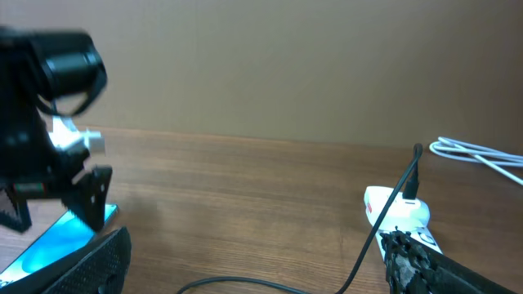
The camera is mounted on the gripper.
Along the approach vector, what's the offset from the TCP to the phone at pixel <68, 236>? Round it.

Around 18cm.

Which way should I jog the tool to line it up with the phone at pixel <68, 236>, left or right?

Left.

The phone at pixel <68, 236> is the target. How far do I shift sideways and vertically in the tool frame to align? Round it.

24cm left; 17cm down.

